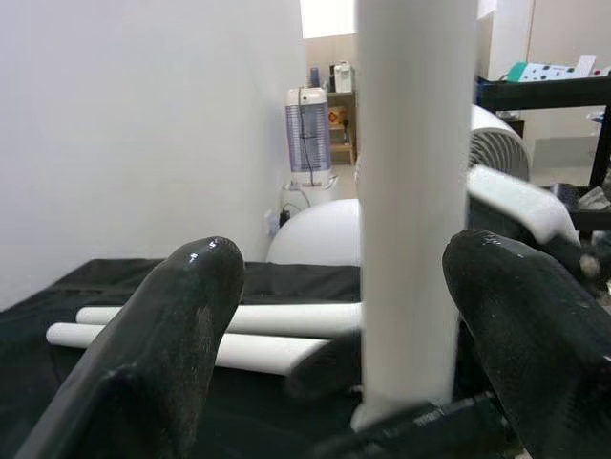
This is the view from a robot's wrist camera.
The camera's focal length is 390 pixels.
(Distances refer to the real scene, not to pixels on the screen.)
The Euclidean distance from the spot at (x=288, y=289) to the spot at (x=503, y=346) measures 45.7 cm.
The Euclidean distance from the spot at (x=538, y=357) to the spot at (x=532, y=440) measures 1.6 cm.
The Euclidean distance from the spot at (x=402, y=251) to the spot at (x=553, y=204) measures 5.9 cm.
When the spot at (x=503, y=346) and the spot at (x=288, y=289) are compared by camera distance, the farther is the spot at (x=288, y=289).
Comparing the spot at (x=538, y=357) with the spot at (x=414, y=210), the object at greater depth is the spot at (x=414, y=210).
